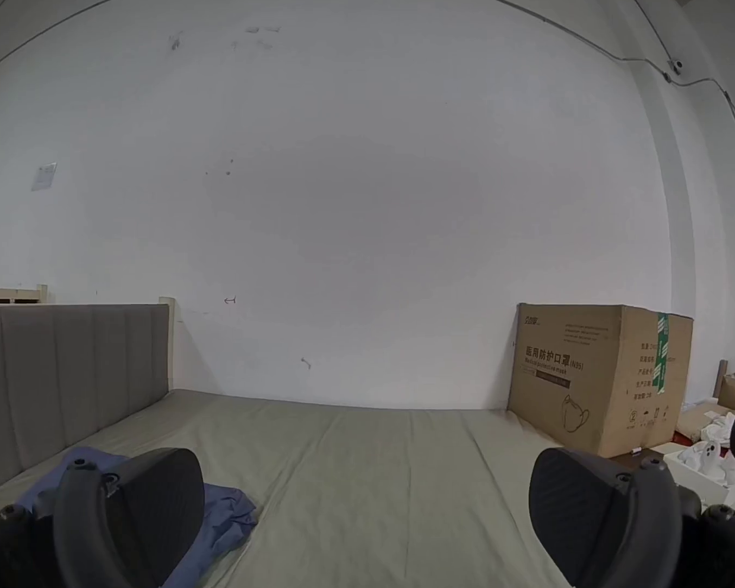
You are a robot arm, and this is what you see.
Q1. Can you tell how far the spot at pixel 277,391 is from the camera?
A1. Roughly 117.8cm.

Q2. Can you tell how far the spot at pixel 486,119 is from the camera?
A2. Roughly 131.8cm.

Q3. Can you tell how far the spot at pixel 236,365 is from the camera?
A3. Roughly 116.3cm.

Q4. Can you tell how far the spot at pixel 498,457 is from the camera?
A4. Roughly 77.0cm.

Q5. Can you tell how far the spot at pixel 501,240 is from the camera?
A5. Roughly 130.3cm.

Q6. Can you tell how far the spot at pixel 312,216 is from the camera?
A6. Roughly 121.7cm.

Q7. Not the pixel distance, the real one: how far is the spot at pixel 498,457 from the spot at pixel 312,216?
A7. Roughly 109.4cm.

